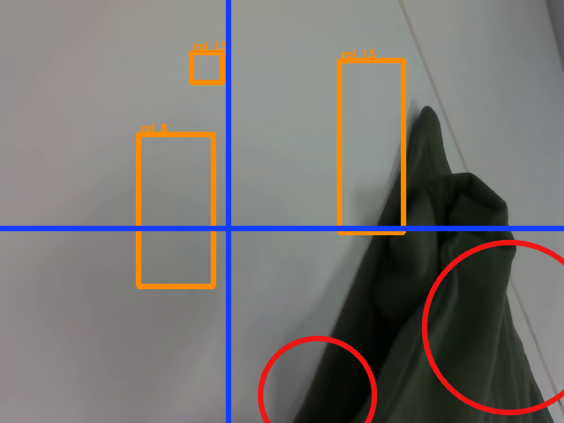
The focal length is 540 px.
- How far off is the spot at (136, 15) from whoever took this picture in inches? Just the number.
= 6.3
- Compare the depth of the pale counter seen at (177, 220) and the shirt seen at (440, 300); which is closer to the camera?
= pale counter
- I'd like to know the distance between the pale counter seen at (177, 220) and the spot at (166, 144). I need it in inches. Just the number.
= 0.9
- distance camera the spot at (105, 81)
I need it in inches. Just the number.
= 5.9
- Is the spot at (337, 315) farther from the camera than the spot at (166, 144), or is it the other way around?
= spot at (337, 315)
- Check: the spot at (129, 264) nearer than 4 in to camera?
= Nope
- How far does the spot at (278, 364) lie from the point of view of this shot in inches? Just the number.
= 7.6
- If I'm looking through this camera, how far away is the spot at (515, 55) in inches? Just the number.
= 23.4
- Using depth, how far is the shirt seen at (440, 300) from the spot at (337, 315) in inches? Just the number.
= 2.1
